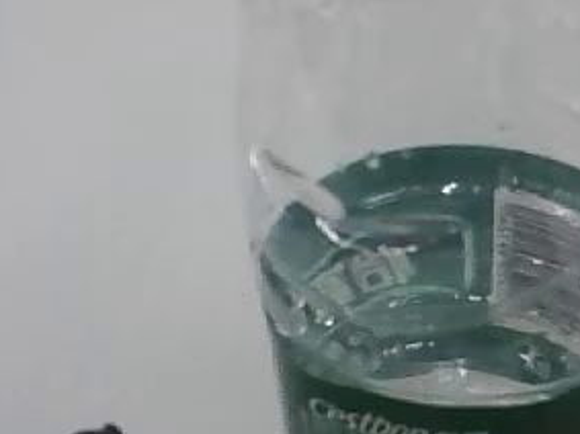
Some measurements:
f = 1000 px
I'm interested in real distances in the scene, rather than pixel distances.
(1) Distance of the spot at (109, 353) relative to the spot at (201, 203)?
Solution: 63 mm
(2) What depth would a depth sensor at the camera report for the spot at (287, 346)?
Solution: 133 mm
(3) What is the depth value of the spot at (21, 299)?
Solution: 271 mm
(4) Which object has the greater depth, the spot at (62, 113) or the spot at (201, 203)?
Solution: The spot at (62, 113)
